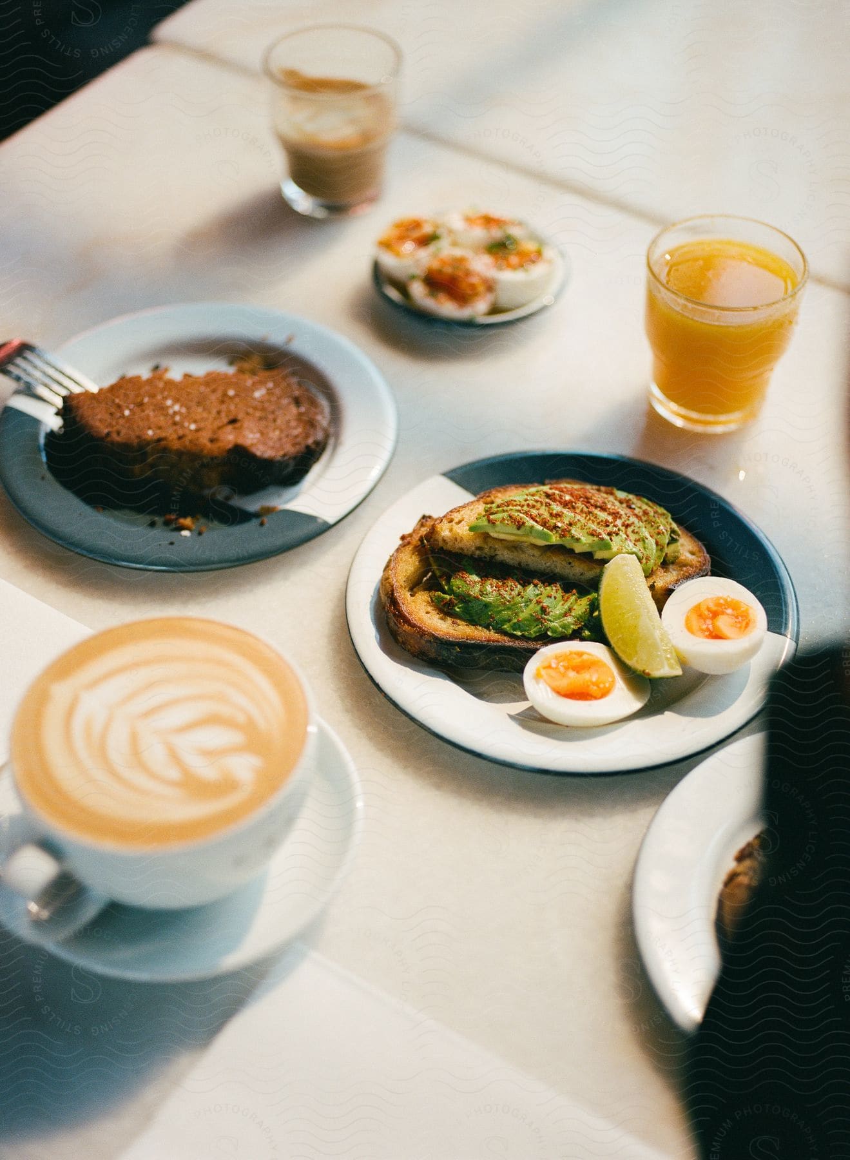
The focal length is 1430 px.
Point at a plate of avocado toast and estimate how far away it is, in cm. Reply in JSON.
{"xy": [542, 591], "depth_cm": 69.2}
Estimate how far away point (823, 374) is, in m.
0.861
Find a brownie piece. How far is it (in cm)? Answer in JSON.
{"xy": [193, 432], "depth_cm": 78.7}
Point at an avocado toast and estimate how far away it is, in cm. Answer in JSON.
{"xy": [524, 571], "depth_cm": 71.0}
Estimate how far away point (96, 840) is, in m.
0.558
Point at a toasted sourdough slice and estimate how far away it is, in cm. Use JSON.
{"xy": [557, 553], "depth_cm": 70.1}
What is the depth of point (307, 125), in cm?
95.6
